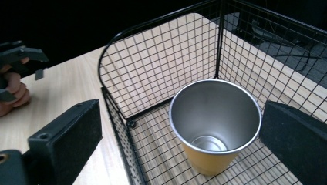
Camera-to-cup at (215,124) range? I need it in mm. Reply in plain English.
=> It's roughly 240 mm from the lens.
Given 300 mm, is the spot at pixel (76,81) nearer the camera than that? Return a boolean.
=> False
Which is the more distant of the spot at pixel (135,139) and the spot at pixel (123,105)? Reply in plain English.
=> The spot at pixel (123,105).
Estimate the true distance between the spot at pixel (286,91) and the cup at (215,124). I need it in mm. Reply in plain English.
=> That's roughly 164 mm.
